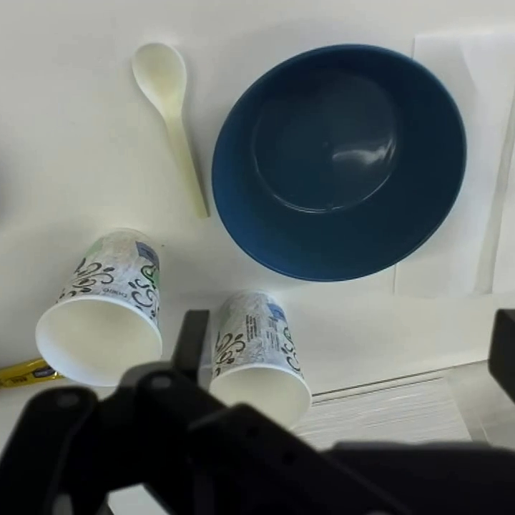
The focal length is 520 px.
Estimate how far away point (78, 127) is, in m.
0.404
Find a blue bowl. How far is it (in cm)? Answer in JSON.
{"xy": [340, 165], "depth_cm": 42.7}
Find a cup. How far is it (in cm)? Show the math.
Position in the image: (98, 333)
Edge pixels: (68, 280), (162, 346)
Size in pixels = sqrt((162 - 68)^2 + (346 - 280)^2) = 115 px
True size: about 8.4 cm
Distance = focal length * true size / size in pixels = 520 * 8.4 / 115 = 38.0 cm
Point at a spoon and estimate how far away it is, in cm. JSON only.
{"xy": [158, 65], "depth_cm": 37.3}
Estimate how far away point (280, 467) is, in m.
0.082
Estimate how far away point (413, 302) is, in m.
0.516
